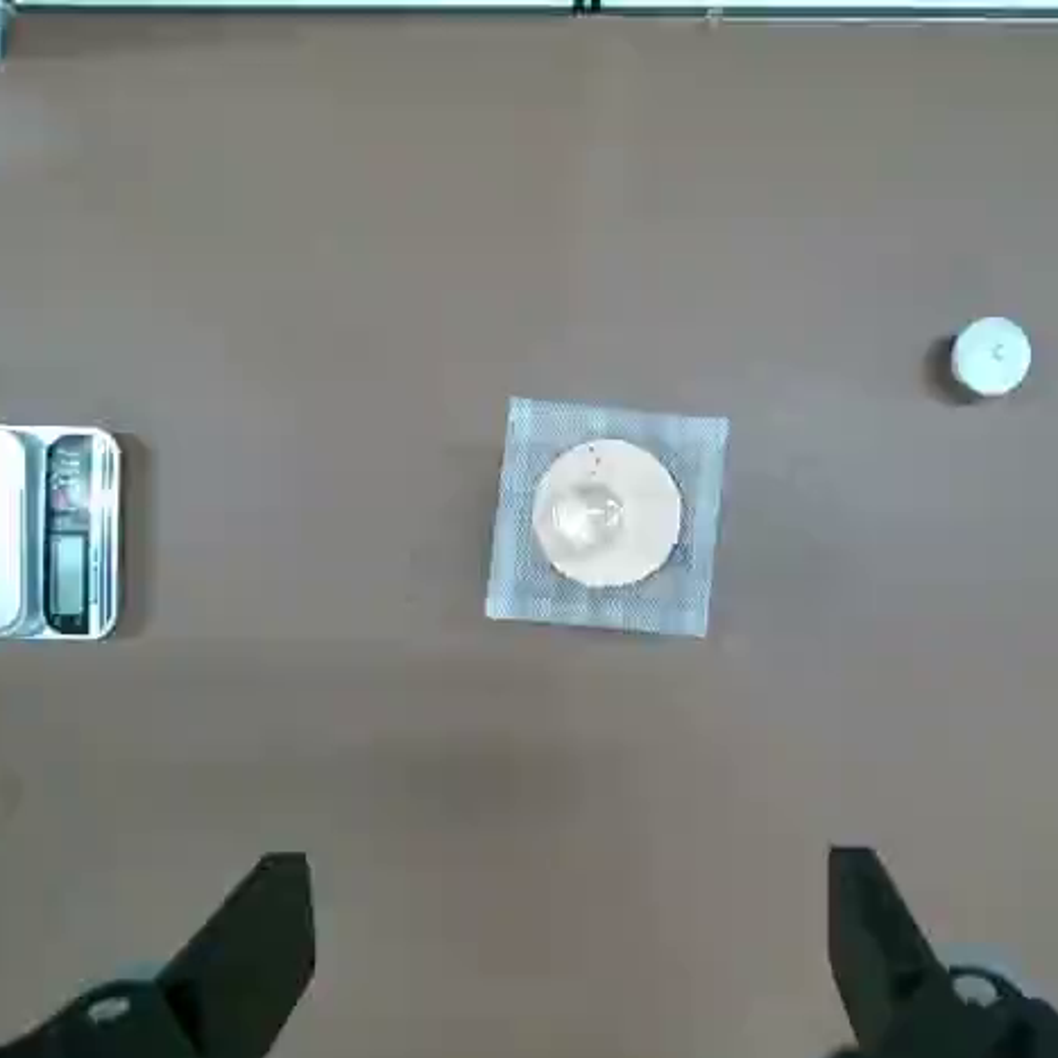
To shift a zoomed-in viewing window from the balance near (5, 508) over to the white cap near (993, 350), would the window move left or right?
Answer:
Right.
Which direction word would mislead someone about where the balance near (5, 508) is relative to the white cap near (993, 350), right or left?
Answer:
Right.
